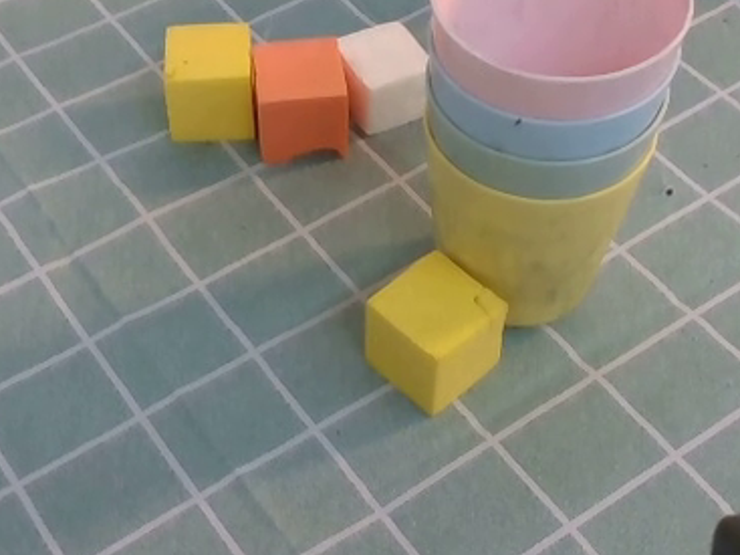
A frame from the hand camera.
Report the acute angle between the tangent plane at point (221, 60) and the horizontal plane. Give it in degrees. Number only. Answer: 0
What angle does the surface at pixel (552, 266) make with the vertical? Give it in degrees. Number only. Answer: 11
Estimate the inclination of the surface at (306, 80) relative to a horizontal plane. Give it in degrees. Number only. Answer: 1
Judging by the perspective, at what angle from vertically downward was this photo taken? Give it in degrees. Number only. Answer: 40
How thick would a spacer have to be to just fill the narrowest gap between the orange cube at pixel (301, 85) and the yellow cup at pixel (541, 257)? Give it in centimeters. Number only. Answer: 8
